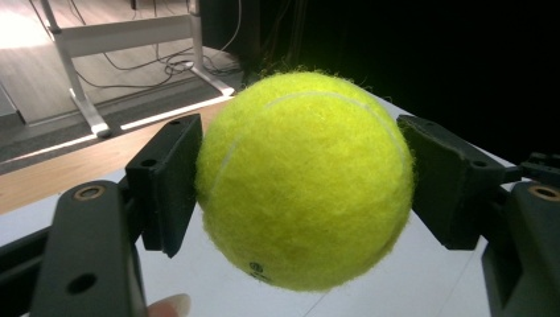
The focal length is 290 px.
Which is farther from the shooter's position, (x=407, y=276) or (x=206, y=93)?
(x=206, y=93)

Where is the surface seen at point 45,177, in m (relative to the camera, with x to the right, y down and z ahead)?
(-0.327, 0.027, 0.397)

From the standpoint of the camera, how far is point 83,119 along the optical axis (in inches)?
60.84

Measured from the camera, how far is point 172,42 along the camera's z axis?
8.002ft

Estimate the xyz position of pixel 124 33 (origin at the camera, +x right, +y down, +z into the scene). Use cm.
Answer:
(-84.9, -68.4, 155.8)

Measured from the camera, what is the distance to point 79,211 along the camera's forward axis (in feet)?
0.207

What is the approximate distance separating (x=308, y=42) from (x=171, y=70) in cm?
105.9

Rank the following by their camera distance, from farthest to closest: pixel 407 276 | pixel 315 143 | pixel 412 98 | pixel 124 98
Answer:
pixel 124 98 > pixel 412 98 > pixel 407 276 > pixel 315 143

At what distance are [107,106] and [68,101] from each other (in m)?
0.232

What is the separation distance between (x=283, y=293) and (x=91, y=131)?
5.129 feet

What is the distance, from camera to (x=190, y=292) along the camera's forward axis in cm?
27.9

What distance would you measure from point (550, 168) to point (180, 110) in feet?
5.437

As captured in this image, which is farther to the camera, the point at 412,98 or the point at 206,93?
the point at 206,93

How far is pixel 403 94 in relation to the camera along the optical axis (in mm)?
1303

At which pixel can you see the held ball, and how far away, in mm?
(304, 180), 57 mm

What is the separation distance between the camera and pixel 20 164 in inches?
49.37

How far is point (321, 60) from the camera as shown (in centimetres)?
161.6

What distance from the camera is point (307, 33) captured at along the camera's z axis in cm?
158.1
